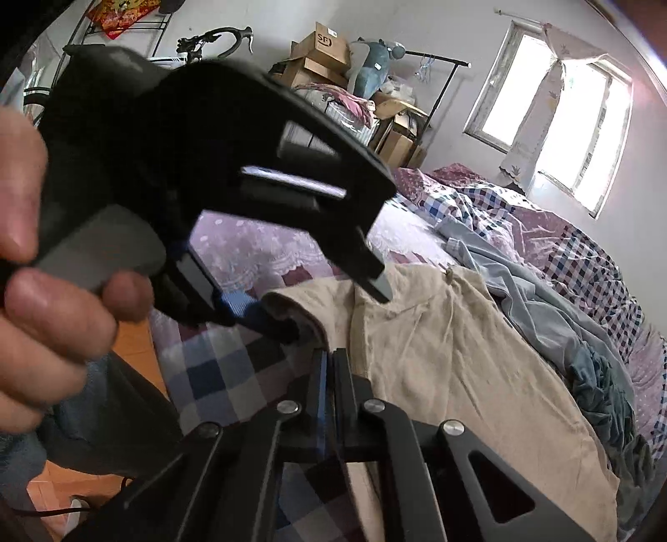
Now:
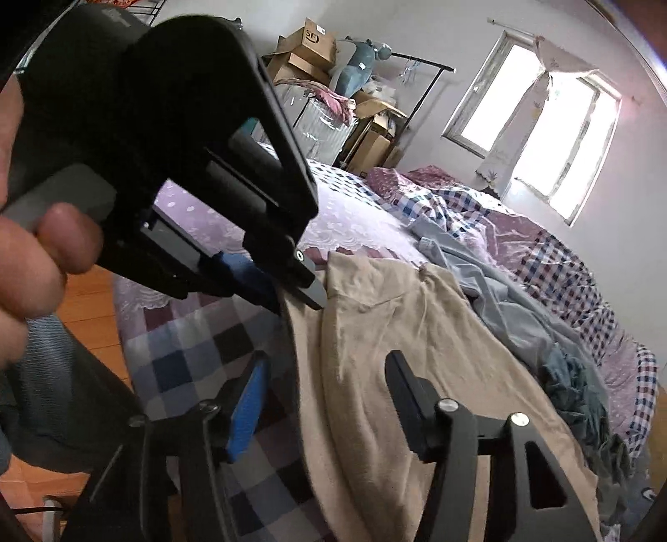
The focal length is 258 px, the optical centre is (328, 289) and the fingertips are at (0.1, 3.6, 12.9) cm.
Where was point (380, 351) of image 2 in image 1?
[407, 357]
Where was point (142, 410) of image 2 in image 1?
[177, 416]
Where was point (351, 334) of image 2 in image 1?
[378, 341]
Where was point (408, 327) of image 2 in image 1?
[435, 332]
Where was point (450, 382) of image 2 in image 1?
[475, 385]
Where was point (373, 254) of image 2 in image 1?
[400, 259]
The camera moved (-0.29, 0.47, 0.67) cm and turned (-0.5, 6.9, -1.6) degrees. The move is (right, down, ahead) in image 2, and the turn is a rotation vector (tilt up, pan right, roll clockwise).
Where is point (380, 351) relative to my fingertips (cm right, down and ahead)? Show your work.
Same point in image 1: (407, 357)
Lens distortion: small
With the camera's turn undone = (407, 357) rotated by (0.5, -6.9, 1.6) degrees = (372, 354)
Parallax in x = 372 - 380 = -8 px, too small to triangulate
Estimated depth ≈ 18.1 cm
Right of the camera ≈ 3.7 cm
Down from the camera ≈ 4.5 cm
Offset = (right, down, depth) - fingertips = (3.7, 4.5, 18.1) - (0.1, 3.6, 12.9) = (3.6, 0.9, 5.2) cm
If I closed now, would that point be between the fingertips? no
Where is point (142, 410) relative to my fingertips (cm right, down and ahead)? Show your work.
Same point in image 1: (177, 416)
Lens distortion: too large to triangulate
Estimated depth ≈ 11.7 cm
Right of the camera ≈ -11.8 cm
Down from the camera ≈ 7.6 cm
Offset = (right, down, depth) - fingertips = (-11.8, 7.6, 11.7) - (0.1, 3.6, 12.9) = (-11.9, 4.0, -1.2) cm
If I closed now, would that point be between the fingertips? no
